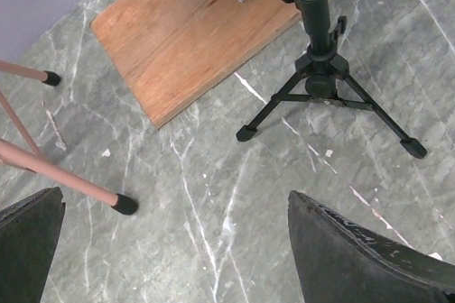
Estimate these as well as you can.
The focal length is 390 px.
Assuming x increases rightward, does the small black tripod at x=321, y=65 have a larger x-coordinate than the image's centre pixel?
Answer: yes
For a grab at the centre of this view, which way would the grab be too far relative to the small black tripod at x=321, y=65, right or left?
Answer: left
